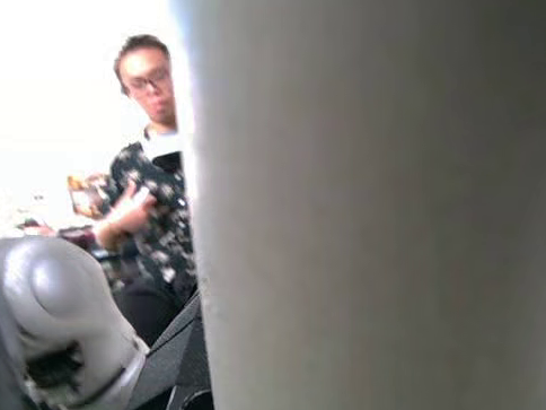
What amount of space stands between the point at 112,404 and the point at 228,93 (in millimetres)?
301

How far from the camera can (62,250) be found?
29.0cm

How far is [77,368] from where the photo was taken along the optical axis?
0.293 metres

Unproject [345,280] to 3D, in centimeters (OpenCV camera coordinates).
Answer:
(0.8, 0.9, 5.3)

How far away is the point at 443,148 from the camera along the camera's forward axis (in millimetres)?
47

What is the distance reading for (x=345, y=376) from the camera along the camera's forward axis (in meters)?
0.055

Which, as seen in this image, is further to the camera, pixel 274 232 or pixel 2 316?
pixel 2 316

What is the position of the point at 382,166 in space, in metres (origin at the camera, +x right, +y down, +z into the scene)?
(0.012, -0.004, 0.049)

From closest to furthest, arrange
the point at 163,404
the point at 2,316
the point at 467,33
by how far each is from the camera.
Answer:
the point at 467,33
the point at 163,404
the point at 2,316

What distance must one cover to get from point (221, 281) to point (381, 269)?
2.2 centimetres

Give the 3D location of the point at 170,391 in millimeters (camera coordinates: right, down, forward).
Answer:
(-15, 28, 69)

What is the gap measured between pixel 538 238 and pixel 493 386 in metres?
0.019

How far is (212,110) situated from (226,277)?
0.021 meters

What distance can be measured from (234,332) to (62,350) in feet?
0.874

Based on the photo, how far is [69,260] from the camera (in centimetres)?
28.8

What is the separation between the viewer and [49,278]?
274 millimetres

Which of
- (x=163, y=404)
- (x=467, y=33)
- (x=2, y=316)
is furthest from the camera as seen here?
(x=2, y=316)

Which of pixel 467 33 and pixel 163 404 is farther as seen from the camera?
pixel 163 404

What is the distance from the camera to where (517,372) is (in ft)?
0.172

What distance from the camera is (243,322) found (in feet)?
0.197

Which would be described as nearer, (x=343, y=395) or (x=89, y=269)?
(x=343, y=395)

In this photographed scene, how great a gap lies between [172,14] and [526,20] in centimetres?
3.9

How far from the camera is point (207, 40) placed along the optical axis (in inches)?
2.10
